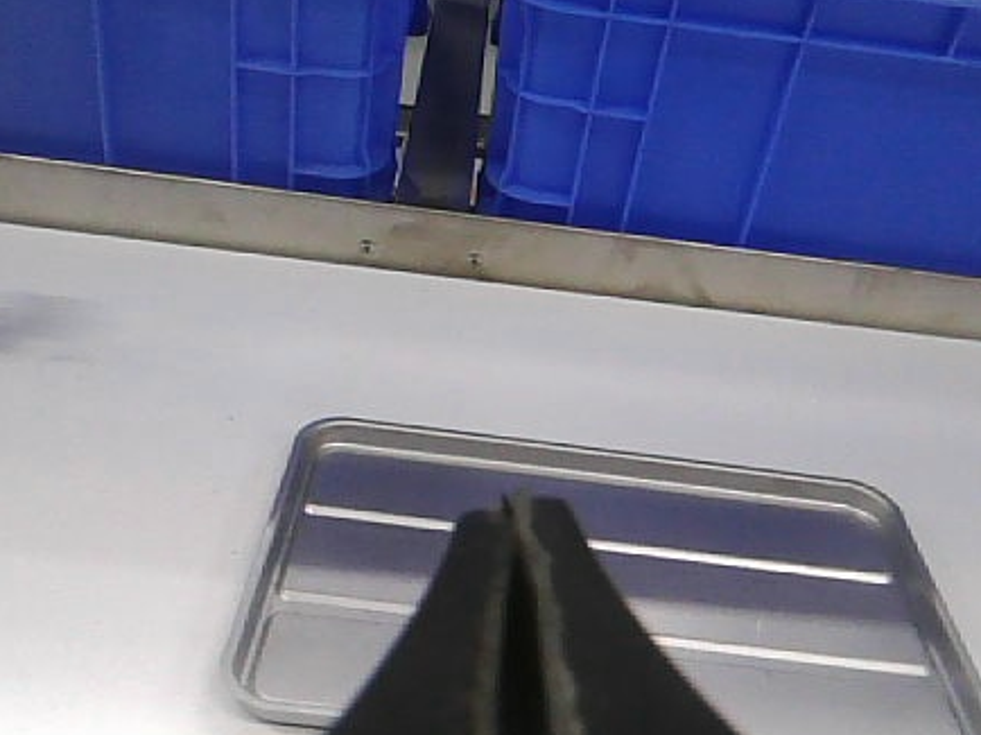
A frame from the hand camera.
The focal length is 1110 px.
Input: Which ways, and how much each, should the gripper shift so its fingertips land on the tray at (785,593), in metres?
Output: Go 0.098 metres right, 0.169 metres down and 0.235 metres forward.
